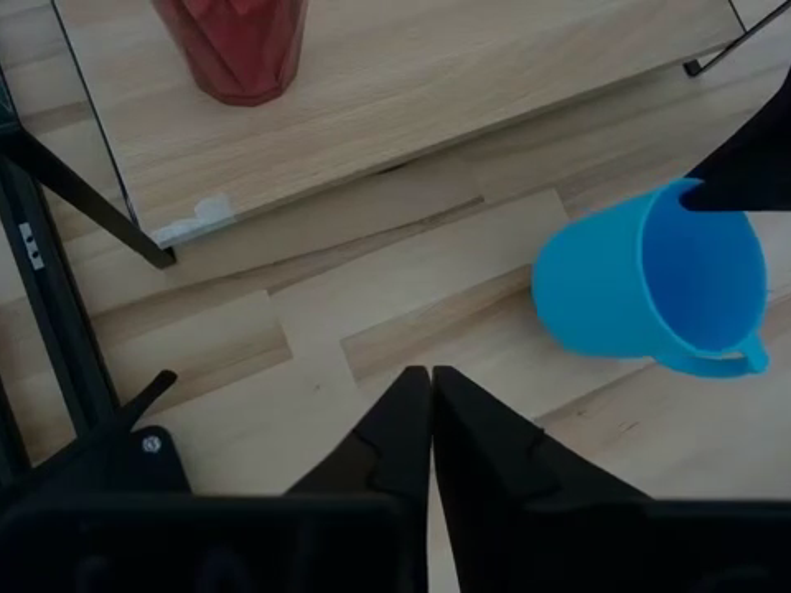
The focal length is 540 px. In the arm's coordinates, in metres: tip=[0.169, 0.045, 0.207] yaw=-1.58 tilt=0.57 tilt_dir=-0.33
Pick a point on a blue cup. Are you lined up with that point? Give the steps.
Blue cup: pixel (663, 289)
Going straight down, the gripper lands at: (329, 401)
Gap right in the image: about 0.199 m
Gap up in the image: about 0.067 m
Image right, in the arm's axes = (cos(yaw), sin(yaw)) = (cos(-1.58), sin(-1.58)) = (-0.009, -1.000)
Image up, in the arm's axes = (-sin(yaw), cos(yaw)) = (1.000, -0.009)
Move = gap right * image right + gap up * image up = 0.199 * (-0.009, -1.000) + 0.067 * (1.000, -0.009) = (0.065, -0.200) m
Goal = tip + move = (0.169, 0.045) + (0.065, -0.200) = (0.234, -0.155) m
Length of the move = sqrt(0.065^2 + (-0.200)^2) = 0.210 m
Lined up (within 0.02 m)? 0.210 >= 0.02, so no
